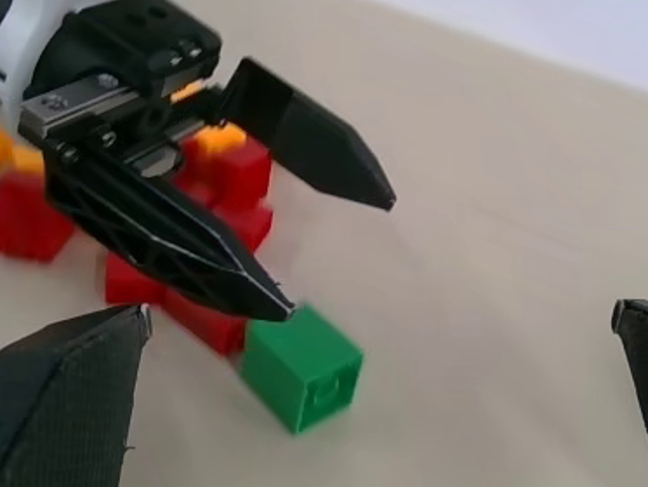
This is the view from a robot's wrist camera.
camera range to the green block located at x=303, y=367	25.9 centimeters.
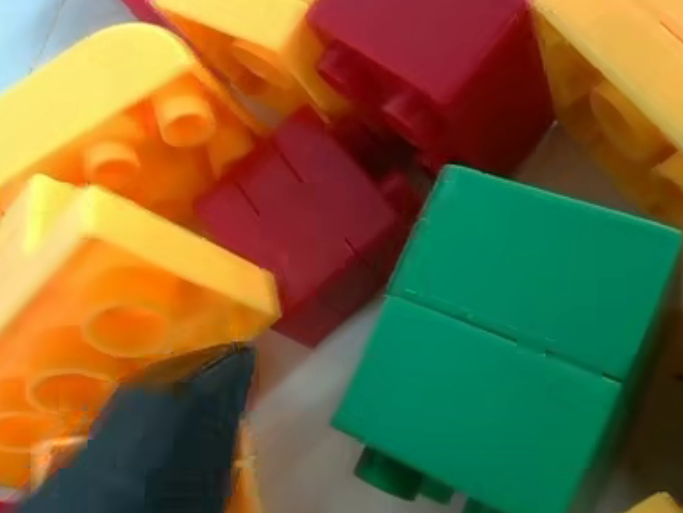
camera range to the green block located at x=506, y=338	8.2 centimeters.
